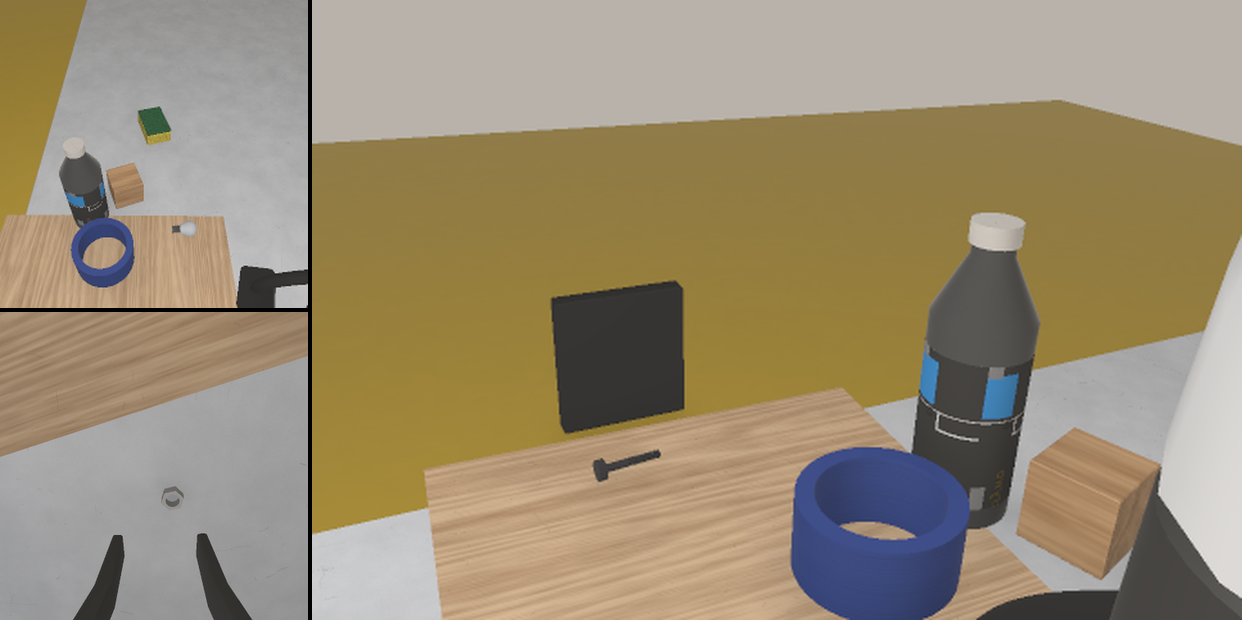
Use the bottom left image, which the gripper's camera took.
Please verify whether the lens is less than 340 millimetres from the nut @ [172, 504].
yep
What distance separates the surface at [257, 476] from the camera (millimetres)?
133
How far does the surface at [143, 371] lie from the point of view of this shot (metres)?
0.115
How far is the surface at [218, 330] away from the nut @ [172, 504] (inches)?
4.0
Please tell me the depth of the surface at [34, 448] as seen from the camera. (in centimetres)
13.5
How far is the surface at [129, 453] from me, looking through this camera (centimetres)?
13.3
